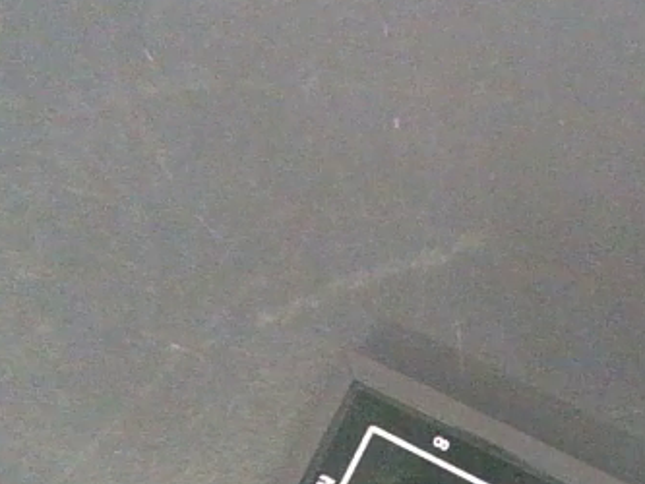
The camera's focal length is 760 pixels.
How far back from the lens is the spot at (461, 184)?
Approximately 20.7 centimetres
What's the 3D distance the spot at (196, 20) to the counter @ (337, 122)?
Approximately 5.9 centimetres
